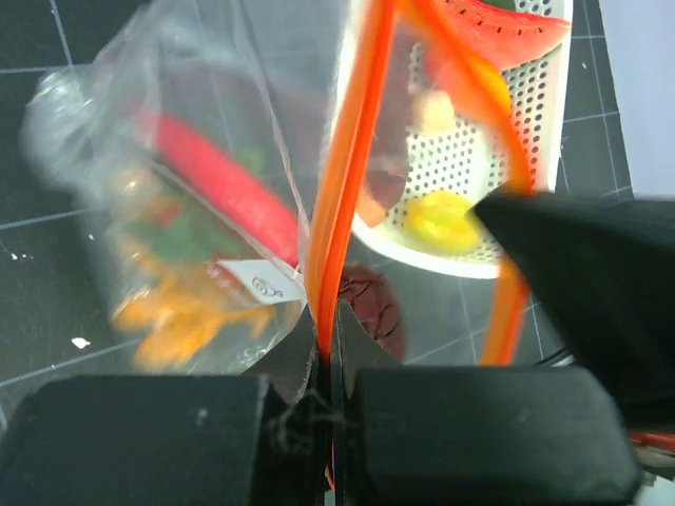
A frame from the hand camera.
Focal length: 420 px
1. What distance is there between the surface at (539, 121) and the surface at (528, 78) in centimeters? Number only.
5.5
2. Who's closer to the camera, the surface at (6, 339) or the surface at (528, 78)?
surface at (6, 339)
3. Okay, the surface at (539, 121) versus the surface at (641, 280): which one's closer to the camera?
surface at (641, 280)
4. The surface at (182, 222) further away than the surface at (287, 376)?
yes
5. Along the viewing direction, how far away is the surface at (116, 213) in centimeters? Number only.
32.2
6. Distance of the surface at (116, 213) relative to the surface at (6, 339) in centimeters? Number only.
11.6
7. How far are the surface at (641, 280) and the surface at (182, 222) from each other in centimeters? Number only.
30.5
